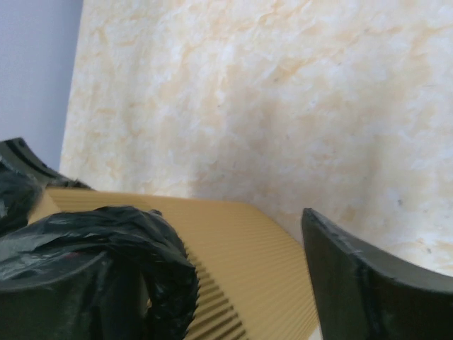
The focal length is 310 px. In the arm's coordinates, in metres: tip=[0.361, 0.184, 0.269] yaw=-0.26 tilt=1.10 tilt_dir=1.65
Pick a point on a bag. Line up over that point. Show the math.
Bag: at (81, 262)
Going straight down, the gripper lands at: (352, 214)
Offset right in the picture ~ 0.002 m
Offset up in the picture ~ -0.013 m
Picture right, in the arm's axes = (cos(yaw), sin(yaw)) = (cos(-0.26), sin(-0.26)) = (0.966, -0.257)
Picture up, in the arm's axes = (-sin(yaw), cos(yaw)) = (0.257, 0.966)
Move = offset right * picture right + offset up * picture up = 0.002 * (0.966, -0.257) + (-0.013) * (0.257, 0.966) = (-0.001, -0.013) m
Target = tip + move = (0.361, 0.184) + (-0.001, -0.013) = (0.360, 0.171) m
Distance to move = sqrt((-0.001)**2 + (-0.013)**2) = 0.013 m
Already lined up (within 0.02 m)? 0.013 < 0.02, so yes
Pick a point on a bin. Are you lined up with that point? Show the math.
Bin: at (251, 255)
Going straight down, the gripper lands at: (352, 214)
Offset right in the picture ~ -0.070 m
Offset up in the picture ~ -0.039 m
Picture right, in the arm's axes = (cos(yaw), sin(yaw)) = (cos(-0.26), sin(-0.26)) = (0.966, -0.257)
Picture up, in the arm's axes = (-sin(yaw), cos(yaw)) = (0.257, 0.966)
Move = offset right * picture right + offset up * picture up = -0.070 * (0.966, -0.257) + (-0.039) * (0.257, 0.966) = (-0.078, -0.020) m
Target = tip + move = (0.361, 0.184) + (-0.078, -0.020) = (0.283, 0.164) m
Distance to move = sqrt((-0.078)**2 + (-0.020)**2) = 0.081 m
Lined up (within 0.02 m)? 0.081 >= 0.02, so no
